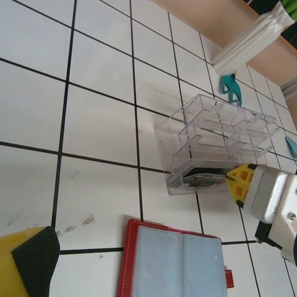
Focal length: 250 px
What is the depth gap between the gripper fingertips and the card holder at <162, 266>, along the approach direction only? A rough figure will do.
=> 12 centimetres.
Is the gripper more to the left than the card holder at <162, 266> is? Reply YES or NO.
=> NO.
